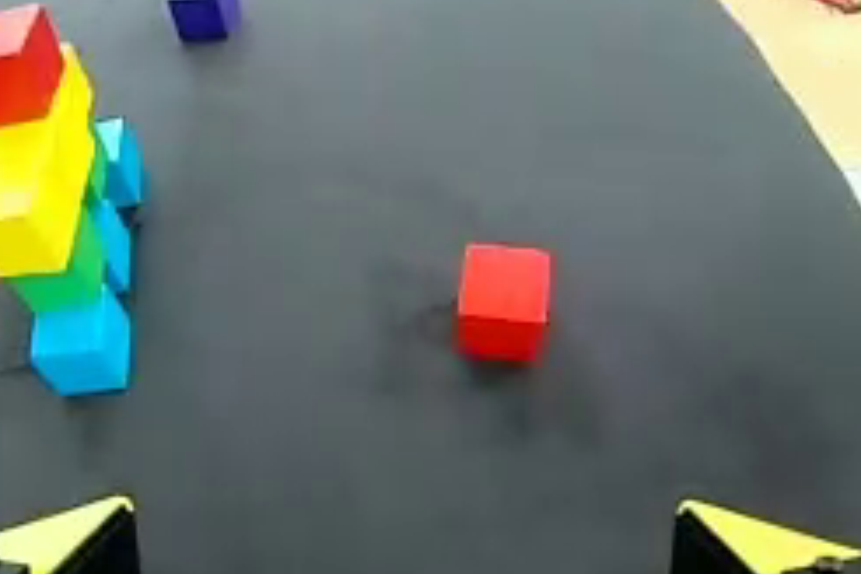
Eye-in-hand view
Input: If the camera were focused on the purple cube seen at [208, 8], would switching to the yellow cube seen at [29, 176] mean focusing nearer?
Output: yes
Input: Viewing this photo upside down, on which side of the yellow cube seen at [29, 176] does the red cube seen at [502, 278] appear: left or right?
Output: left
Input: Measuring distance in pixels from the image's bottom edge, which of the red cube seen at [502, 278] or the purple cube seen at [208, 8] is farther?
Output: the purple cube
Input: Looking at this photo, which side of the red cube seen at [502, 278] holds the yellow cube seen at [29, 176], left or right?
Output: left
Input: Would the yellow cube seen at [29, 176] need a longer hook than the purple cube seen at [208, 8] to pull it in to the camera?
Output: no
